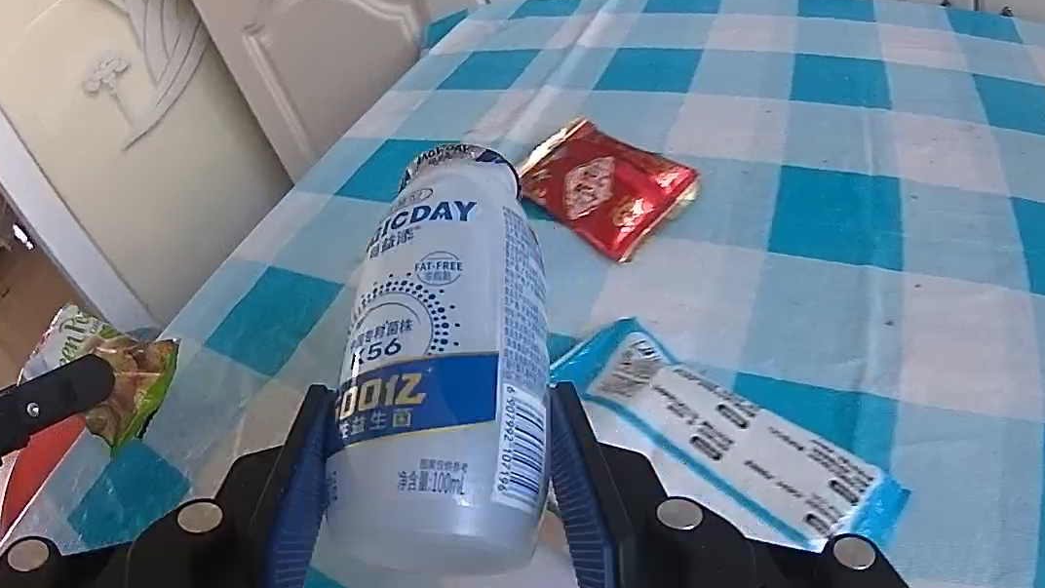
In a horizontally mirrored copy of this shot, the red snack packet at (599, 183) sits on which side of the small white bottle at (436, 479), right or left?
Answer: left
For someone opposite the camera, to bring the red snack packet at (599, 183) closer to the small white bottle at (436, 479), should I say move it to your right or left?
Answer: right
